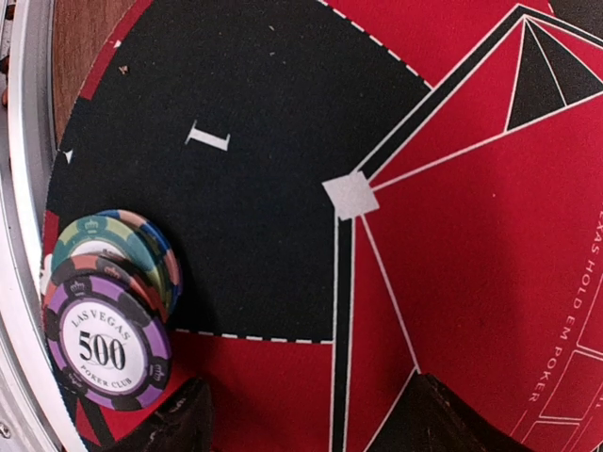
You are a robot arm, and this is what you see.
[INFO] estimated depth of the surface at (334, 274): 9 centimetres
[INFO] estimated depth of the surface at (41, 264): 9 centimetres
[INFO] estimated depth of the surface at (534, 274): 10 centimetres
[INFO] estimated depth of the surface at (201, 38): 9 centimetres
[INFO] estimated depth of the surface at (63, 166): 9 centimetres
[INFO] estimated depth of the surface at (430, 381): 8 centimetres
